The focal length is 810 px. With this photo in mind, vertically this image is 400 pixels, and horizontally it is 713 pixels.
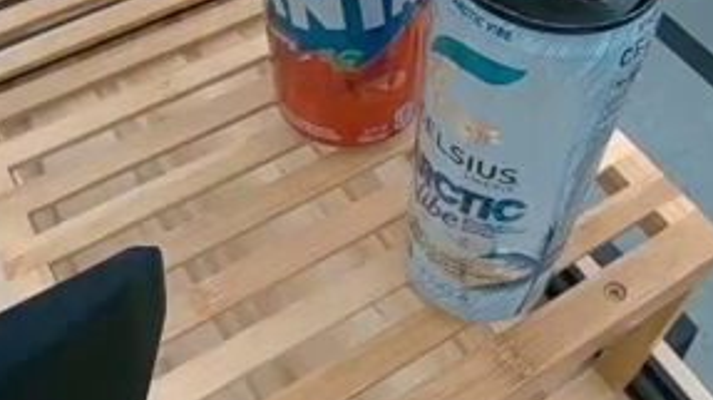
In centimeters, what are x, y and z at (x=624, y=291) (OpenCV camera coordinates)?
(10.4, 3.5, 31.3)

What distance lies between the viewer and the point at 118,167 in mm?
344

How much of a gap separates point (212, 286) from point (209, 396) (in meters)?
0.043

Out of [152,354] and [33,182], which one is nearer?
[152,354]

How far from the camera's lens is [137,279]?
0.323 feet

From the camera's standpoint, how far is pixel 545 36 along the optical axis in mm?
179

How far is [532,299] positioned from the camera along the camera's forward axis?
297 millimetres

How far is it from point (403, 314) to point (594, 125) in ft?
0.407

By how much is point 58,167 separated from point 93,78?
0.168 feet

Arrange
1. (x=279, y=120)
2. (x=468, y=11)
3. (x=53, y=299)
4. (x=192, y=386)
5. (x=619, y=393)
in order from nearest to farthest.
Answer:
(x=53, y=299), (x=468, y=11), (x=192, y=386), (x=279, y=120), (x=619, y=393)

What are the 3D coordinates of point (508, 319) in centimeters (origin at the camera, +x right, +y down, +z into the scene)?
(5.7, 4.4, 30.3)

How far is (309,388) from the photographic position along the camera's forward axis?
0.291 m

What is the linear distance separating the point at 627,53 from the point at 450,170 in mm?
64

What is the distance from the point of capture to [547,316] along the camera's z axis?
1.002 feet

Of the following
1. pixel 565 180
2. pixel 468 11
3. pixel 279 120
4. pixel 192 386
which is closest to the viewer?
pixel 468 11

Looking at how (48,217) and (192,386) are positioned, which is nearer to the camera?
(192,386)

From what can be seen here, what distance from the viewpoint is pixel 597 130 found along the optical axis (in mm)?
212

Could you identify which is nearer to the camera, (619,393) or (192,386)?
(192,386)

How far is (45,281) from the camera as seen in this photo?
31.5 cm

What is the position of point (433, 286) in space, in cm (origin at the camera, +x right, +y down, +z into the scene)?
(2.8, 3.1, 29.6)

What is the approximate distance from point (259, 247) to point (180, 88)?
93 millimetres

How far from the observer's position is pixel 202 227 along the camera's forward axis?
0.328m

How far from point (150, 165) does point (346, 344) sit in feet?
0.384
